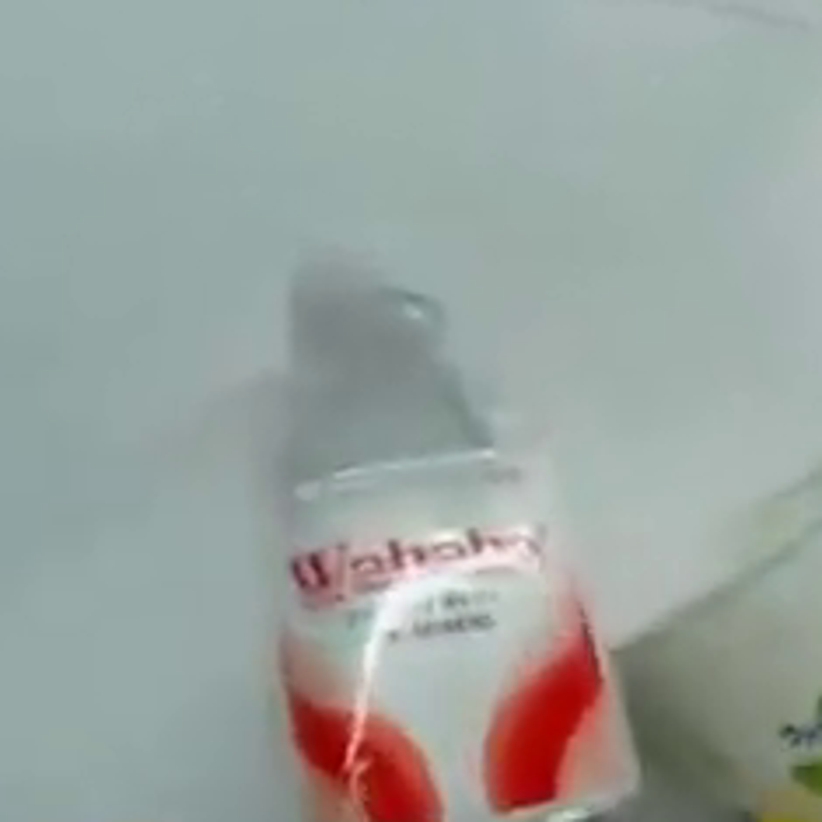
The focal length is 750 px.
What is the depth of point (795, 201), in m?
0.247
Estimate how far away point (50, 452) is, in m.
0.160
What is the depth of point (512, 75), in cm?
24.4
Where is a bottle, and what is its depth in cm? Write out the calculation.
Position in the image: (452, 711)
Edges: (293, 726), (605, 664)
Apparent size = √((605 − 293)² + (726 − 664)²) = 318 px
True size ≈ 4.4 cm
Depth = focal length × true size ÷ apparent size = 750 × 4.4 ÷ 318 = 10.4 cm
